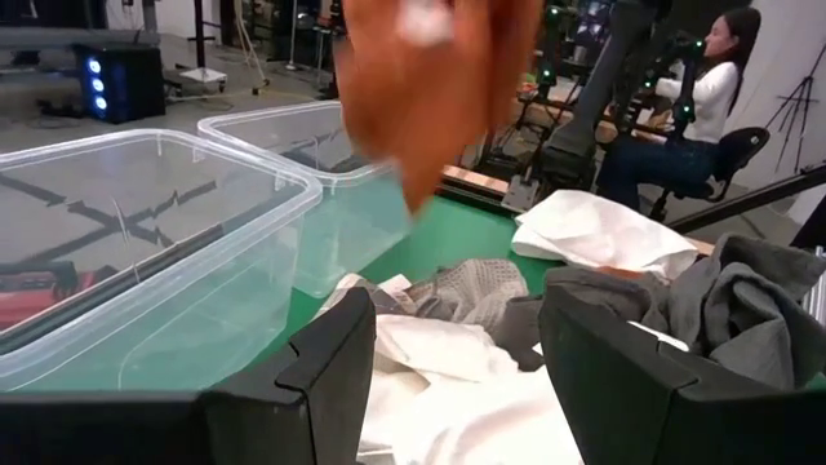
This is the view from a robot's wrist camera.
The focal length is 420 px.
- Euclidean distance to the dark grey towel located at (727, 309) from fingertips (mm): 298
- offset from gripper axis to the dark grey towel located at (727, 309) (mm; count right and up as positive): 220, -100
